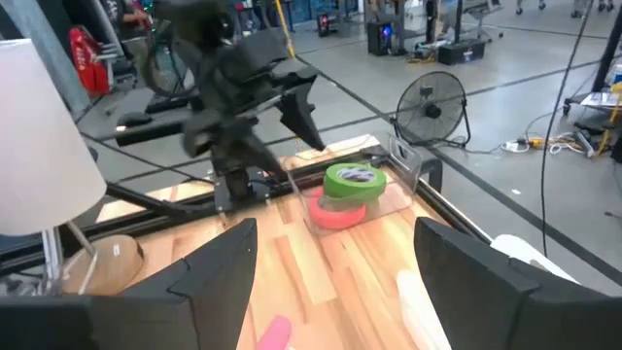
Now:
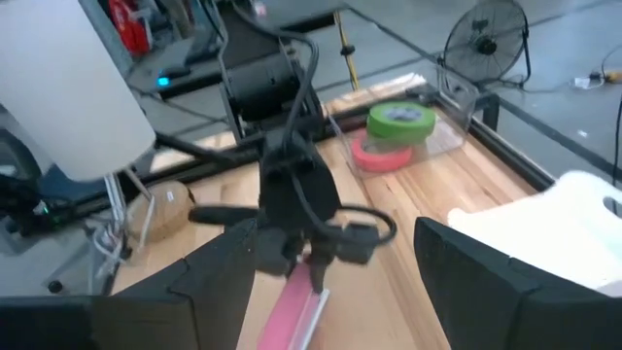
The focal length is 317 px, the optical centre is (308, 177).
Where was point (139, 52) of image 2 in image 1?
[98, 92]
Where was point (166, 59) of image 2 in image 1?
[126, 104]
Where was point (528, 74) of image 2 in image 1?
[468, 136]
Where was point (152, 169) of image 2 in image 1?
[98, 221]
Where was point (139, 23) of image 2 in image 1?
[101, 66]
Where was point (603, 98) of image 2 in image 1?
[529, 161]
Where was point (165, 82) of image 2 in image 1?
[123, 129]
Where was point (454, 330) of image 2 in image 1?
on the gripper
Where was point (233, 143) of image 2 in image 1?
[190, 196]
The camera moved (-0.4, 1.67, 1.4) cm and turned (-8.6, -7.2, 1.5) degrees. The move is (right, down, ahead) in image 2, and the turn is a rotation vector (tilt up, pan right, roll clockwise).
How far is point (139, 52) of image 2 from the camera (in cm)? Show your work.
In image 1: (98, 92)
Lens distortion: small
With the camera's turn undone = (98, 92) rotated by (8.6, 7.2, -1.5) degrees = (140, 52)
Shift in x = 140 - 139 = 1 px, too small to triangulate
Depth by eye ≈ 440.9 cm
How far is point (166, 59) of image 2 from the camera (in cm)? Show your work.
In image 1: (126, 104)
Lens distortion: small
With the camera's turn undone = (126, 104) rotated by (8.6, 7.2, -1.5) degrees = (167, 62)
Shift in y = 62 - 59 = 3 px, too small to triangulate
Depth by eye ≈ 130.6 cm
